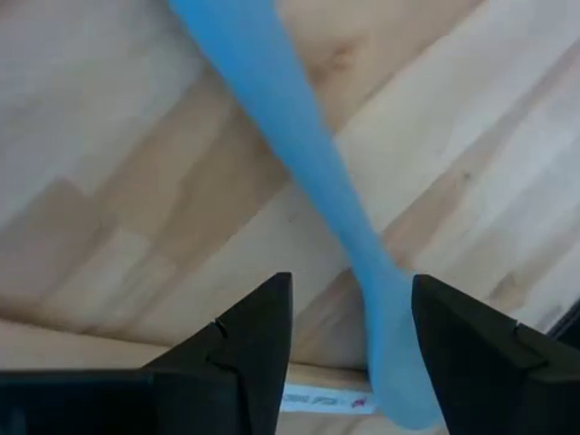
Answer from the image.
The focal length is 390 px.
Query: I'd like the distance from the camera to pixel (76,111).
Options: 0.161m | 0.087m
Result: 0.087m
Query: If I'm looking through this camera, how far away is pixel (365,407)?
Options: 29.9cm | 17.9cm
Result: 17.9cm
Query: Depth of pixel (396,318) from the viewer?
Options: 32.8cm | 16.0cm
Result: 16.0cm
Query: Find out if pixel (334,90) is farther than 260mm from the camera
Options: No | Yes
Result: No
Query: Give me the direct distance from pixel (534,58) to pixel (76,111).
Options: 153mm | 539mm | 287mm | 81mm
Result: 153mm
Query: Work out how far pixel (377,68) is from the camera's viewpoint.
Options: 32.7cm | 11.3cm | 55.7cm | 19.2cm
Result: 11.3cm
